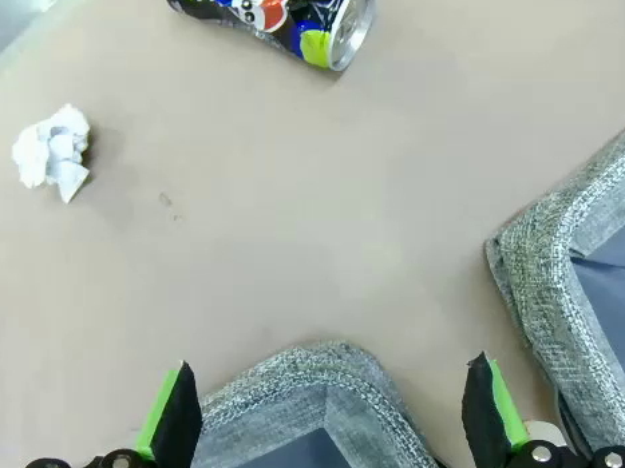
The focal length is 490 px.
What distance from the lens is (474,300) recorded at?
0.230 metres

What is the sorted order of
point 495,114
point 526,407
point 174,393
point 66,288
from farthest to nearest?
point 66,288 > point 495,114 > point 526,407 > point 174,393

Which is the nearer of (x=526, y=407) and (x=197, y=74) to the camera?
(x=526, y=407)

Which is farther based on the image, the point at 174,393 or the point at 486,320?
the point at 486,320

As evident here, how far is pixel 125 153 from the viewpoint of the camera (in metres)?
0.269

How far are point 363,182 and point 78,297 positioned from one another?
176mm

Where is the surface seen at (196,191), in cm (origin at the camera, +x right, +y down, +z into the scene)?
(-6.3, -2.3, 25.8)

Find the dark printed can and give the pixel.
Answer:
[268,0]

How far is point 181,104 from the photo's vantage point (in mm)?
267

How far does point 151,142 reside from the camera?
0.267 m

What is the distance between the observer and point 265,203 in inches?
9.91

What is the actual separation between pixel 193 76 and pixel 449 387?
0.221 meters

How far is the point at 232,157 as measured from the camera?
25.8 cm

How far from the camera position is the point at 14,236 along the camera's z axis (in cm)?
27.4

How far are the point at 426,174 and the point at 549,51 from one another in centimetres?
10.7

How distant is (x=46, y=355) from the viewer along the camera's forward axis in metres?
0.259

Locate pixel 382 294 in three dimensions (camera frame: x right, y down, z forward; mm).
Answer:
(35, 30, 237)

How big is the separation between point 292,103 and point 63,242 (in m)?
0.159

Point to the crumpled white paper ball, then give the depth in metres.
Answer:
[54, 153], 0.252 metres
